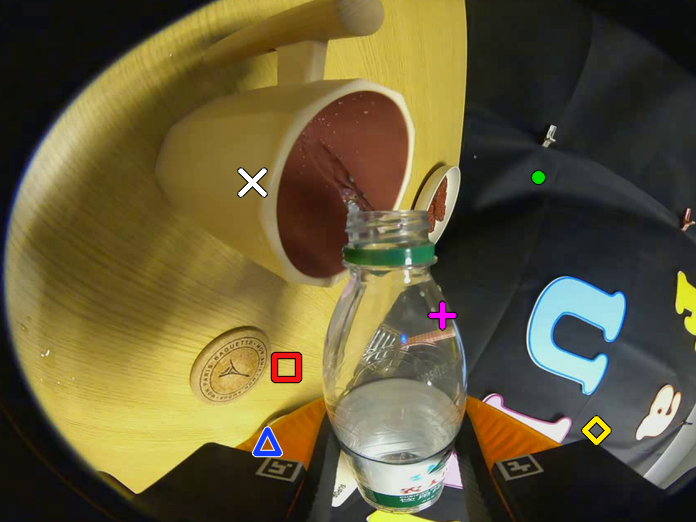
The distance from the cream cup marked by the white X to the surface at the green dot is 101 cm.
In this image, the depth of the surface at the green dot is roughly 74 cm.
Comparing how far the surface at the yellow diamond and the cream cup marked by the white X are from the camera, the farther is the surface at the yellow diamond.
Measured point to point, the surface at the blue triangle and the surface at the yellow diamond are 87 cm apart.
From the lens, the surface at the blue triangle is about 9 cm away.
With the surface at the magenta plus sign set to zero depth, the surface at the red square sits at 19 cm.
